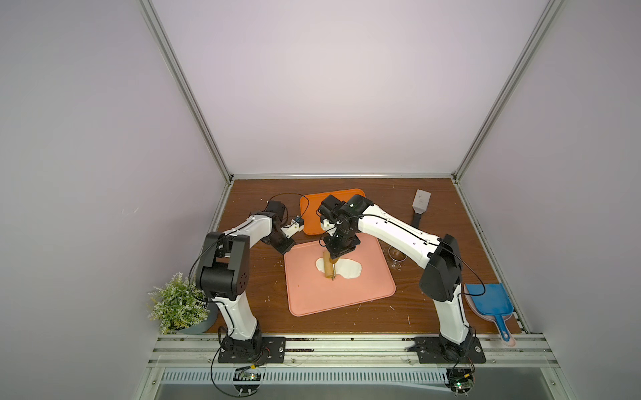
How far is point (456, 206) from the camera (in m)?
1.12
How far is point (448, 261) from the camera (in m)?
0.54
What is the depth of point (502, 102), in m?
0.93
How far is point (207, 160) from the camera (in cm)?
112.9
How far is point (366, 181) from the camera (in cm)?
122.1
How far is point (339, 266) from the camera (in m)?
0.92
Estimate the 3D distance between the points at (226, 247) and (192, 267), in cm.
8.3
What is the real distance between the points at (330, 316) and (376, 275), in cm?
21.5
